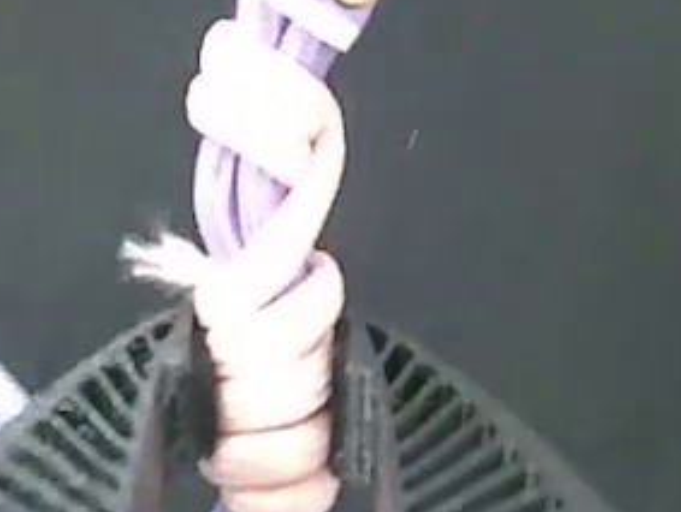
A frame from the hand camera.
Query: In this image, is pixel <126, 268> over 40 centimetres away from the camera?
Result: No
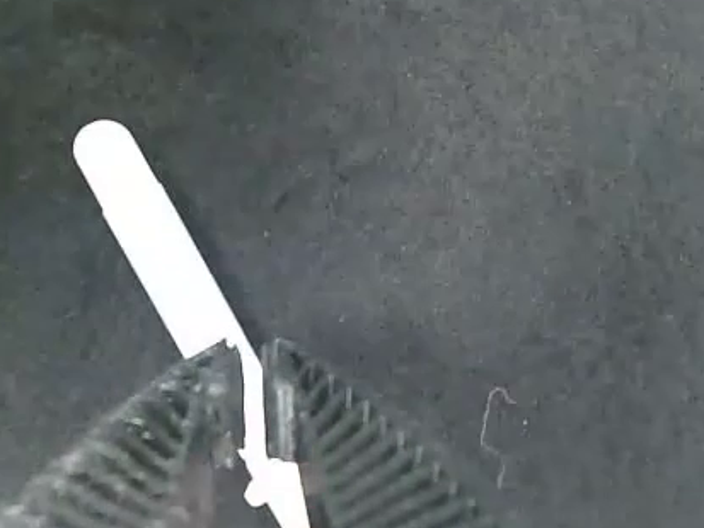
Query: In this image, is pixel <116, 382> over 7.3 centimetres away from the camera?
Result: Yes
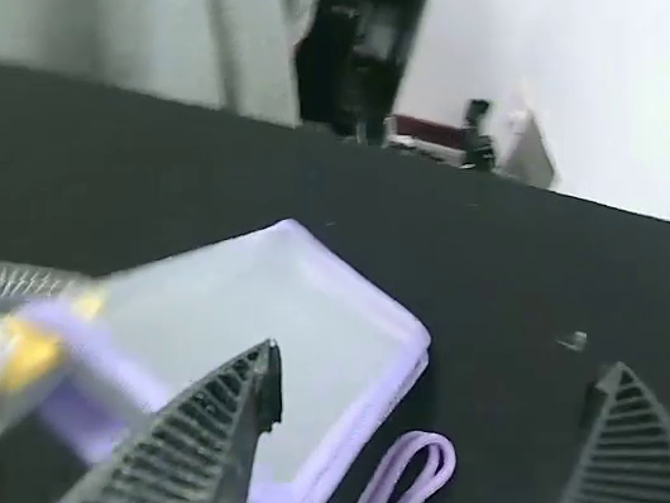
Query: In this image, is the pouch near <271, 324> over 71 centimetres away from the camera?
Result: No
